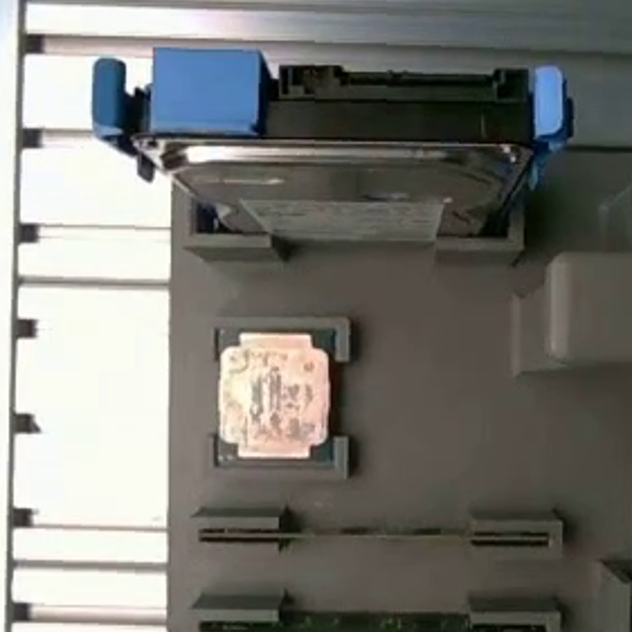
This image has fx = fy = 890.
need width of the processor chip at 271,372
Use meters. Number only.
0.043
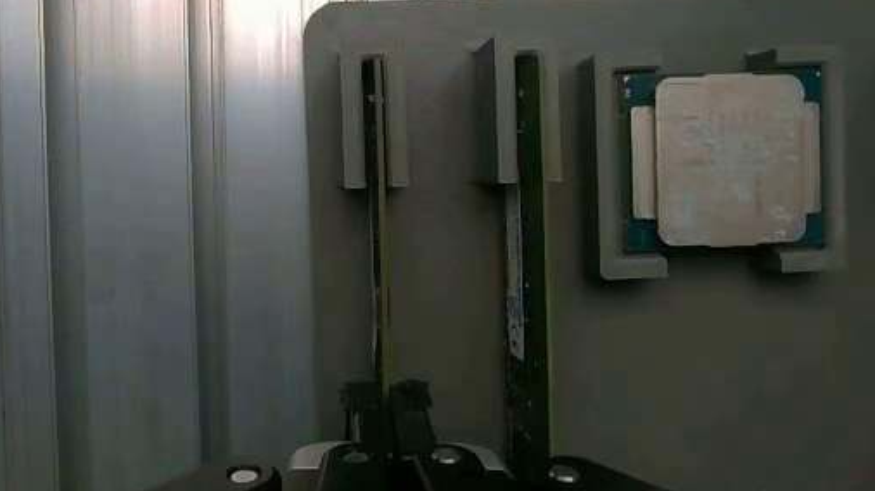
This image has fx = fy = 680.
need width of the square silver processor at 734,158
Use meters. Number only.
0.042
